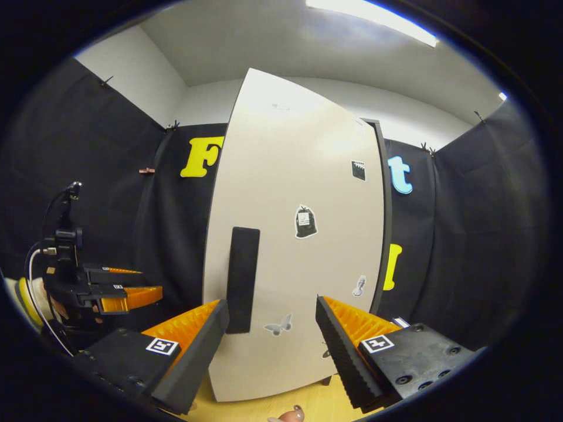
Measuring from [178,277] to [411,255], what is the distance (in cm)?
117.0

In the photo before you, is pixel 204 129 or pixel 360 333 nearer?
pixel 360 333

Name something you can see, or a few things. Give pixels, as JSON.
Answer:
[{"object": "nearly closed cabinet door", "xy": [302, 258]}]

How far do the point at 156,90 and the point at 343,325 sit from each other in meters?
1.68

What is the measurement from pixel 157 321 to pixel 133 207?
0.73 metres

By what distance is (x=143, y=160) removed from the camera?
824 millimetres

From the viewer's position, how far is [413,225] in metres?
0.79

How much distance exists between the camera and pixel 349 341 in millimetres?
71

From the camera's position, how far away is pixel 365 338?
0.07m

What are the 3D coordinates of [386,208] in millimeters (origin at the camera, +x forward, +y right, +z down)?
(347, 218, -7)

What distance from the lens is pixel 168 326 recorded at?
0.08 m

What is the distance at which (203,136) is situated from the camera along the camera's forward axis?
0.96 meters

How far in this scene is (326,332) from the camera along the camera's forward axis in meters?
0.10

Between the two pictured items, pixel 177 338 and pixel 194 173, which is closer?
pixel 177 338

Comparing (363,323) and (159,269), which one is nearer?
(363,323)

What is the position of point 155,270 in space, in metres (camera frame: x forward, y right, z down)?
(0.752, -0.635, 0.342)

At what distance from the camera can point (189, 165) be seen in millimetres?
903

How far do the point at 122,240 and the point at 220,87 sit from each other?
1486 millimetres
